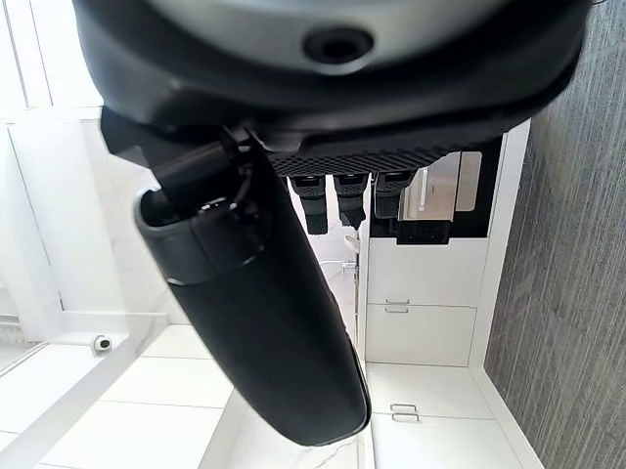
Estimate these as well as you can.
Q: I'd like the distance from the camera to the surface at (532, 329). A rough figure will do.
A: 138 cm
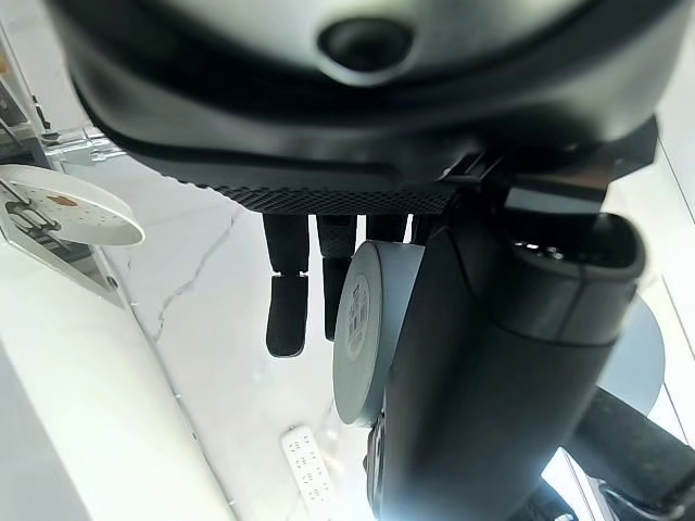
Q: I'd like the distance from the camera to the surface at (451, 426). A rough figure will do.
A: 7 cm
